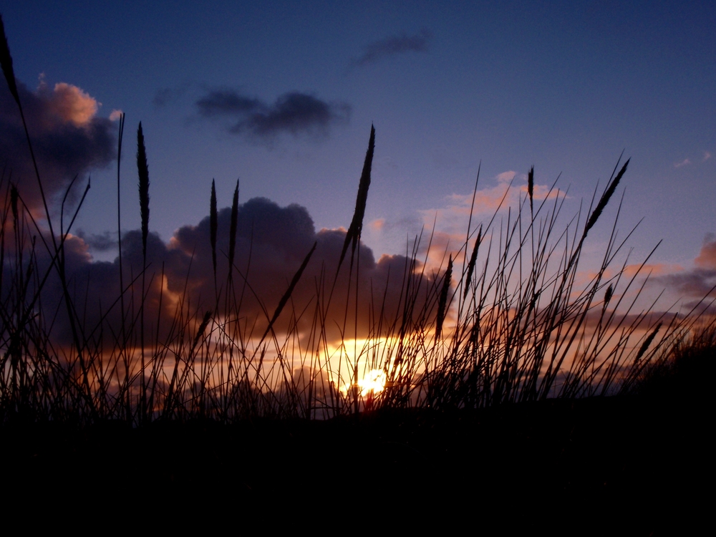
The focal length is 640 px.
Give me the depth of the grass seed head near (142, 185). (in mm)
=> 947 mm
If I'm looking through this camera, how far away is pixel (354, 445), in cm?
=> 90.3 cm
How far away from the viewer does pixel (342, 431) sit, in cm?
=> 95.4 cm
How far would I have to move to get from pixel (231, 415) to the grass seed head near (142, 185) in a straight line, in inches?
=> 17.7 in
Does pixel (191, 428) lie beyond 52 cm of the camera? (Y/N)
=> Y
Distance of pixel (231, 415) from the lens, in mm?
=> 1151 mm
